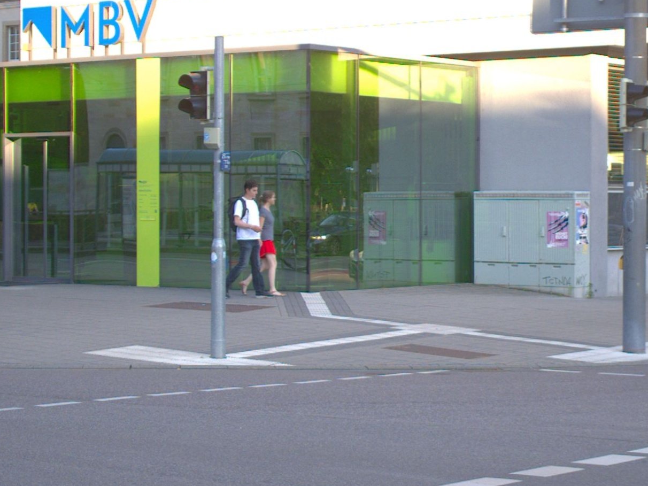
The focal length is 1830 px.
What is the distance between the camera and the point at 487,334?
2281 cm

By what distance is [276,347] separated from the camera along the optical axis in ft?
68.8

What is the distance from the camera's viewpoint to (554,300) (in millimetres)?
27880

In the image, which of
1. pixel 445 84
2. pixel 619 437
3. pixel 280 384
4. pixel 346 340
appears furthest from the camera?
pixel 445 84

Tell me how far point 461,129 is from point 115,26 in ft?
27.9

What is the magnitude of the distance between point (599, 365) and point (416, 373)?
8.17ft

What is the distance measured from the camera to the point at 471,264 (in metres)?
31.9

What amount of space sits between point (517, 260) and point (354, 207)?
3.72m

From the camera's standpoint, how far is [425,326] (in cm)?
2355

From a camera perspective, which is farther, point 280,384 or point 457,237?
point 457,237

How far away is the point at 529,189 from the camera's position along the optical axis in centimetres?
3100

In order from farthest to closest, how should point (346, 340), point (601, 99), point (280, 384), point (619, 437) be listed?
point (601, 99) → point (346, 340) → point (280, 384) → point (619, 437)

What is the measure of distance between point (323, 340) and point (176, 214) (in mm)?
8957

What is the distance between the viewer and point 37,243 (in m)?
32.7

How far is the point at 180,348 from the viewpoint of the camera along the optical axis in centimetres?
2079

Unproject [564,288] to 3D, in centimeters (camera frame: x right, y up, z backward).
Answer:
(403, -76, -3059)

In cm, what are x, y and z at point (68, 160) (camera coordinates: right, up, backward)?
(-444, 143, -3203)

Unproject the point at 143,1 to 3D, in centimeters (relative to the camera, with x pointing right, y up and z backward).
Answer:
(-305, 405, -3106)

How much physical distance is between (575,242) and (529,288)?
1.09 meters

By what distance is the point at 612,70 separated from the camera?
30687mm

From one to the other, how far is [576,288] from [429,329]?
7.92m

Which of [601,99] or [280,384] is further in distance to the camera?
[601,99]

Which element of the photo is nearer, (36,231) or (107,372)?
(107,372)
